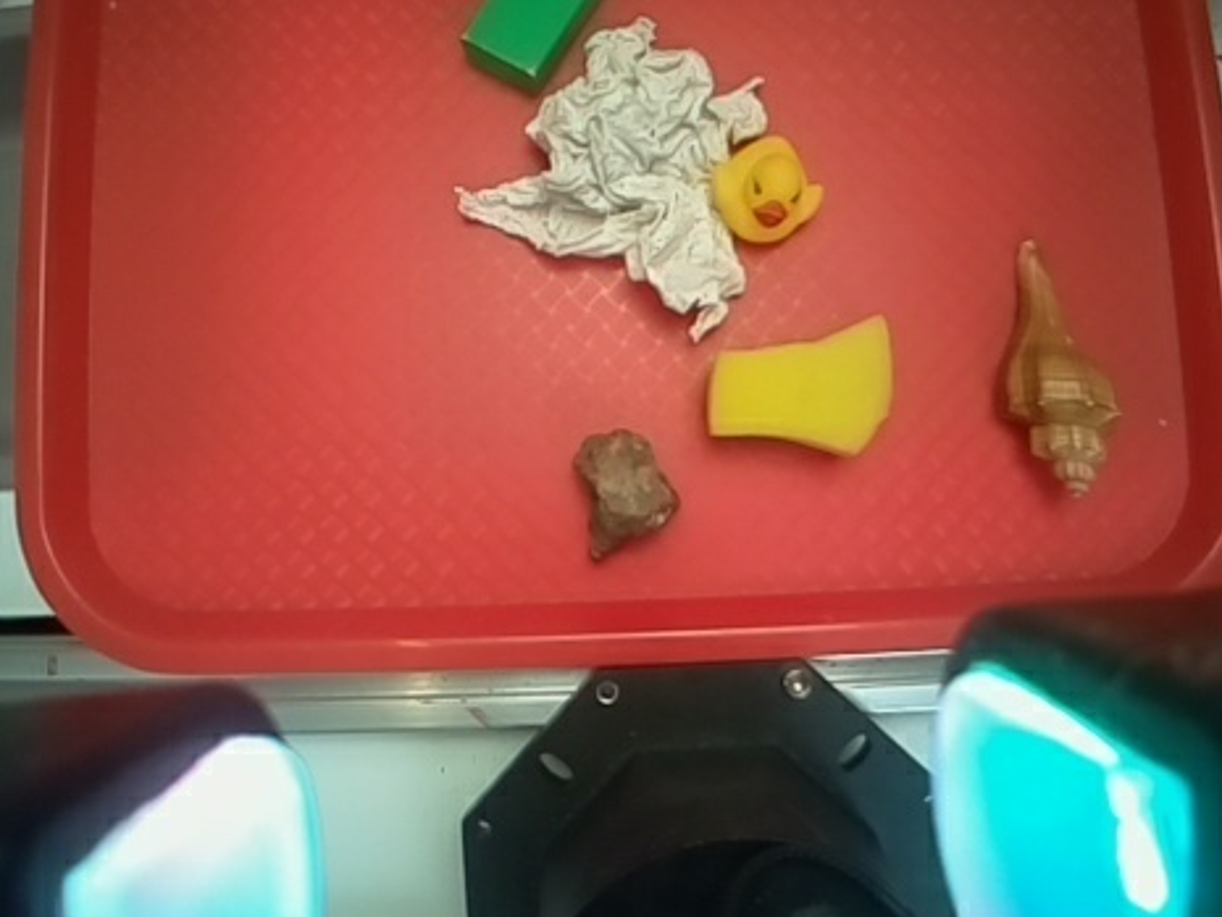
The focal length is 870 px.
**Question:** If the yellow rubber duck at (x=768, y=193) and the shell at (x=1057, y=379) were both pushed leftward across the camera's view, which of the shell at (x=1057, y=379) or the yellow rubber duck at (x=768, y=193) would be in the lead?
**Answer:** the yellow rubber duck

**Question:** Stitching this image onto the right end of a panorama, would the shell at (x=1057, y=379) sit nearer the stitch line than the far edge?
**Answer:** no

